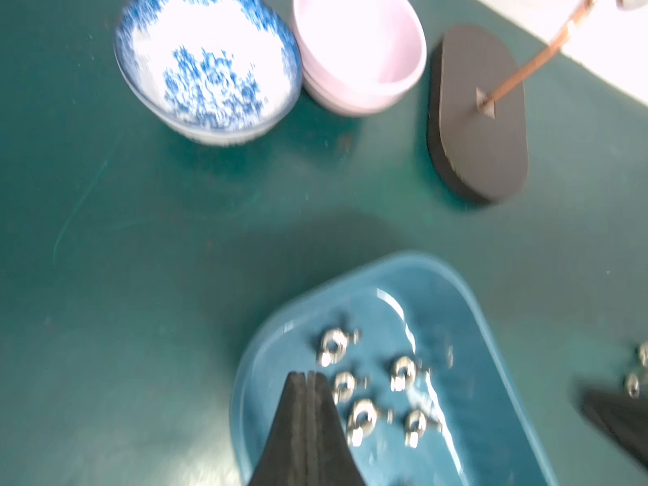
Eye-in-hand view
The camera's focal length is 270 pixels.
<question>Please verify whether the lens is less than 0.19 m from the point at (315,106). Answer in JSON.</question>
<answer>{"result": false}</answer>
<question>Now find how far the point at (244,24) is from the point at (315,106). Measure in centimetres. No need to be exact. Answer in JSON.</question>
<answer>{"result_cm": 8}</answer>
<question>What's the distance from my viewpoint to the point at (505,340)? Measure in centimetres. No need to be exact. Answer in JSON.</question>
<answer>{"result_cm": 27}</answer>
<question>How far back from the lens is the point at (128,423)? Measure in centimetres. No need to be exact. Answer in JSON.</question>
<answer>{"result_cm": 16}</answer>
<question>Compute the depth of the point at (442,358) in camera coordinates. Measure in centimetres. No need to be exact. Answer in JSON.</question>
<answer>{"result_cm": 22}</answer>
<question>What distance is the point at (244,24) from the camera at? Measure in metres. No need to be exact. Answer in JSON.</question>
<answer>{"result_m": 0.20}</answer>
